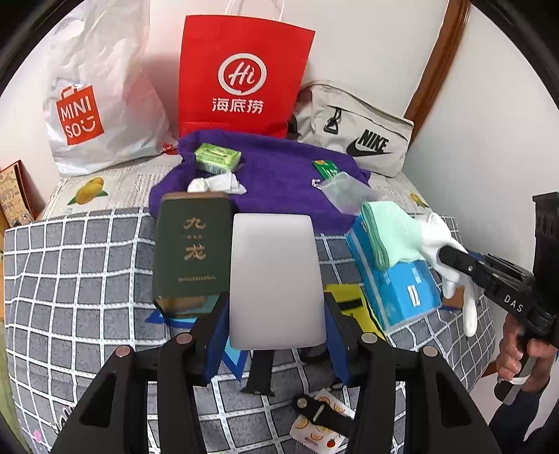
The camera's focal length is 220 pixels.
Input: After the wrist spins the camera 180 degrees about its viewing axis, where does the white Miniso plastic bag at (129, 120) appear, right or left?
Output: Right.
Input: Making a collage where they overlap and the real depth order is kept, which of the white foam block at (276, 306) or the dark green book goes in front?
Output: The white foam block.
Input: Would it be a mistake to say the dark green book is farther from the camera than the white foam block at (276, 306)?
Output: No.
